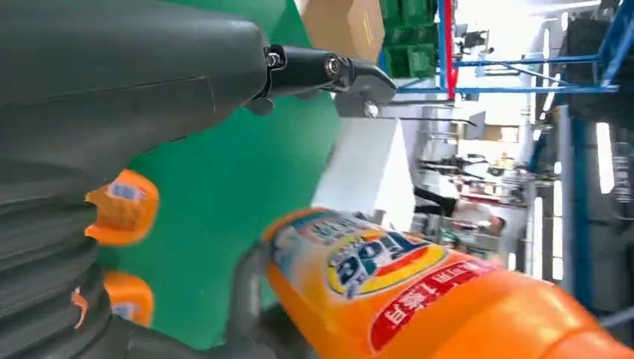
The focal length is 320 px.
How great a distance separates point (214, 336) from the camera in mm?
531

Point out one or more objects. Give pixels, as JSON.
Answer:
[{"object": "bottle", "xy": [418, 292]}]
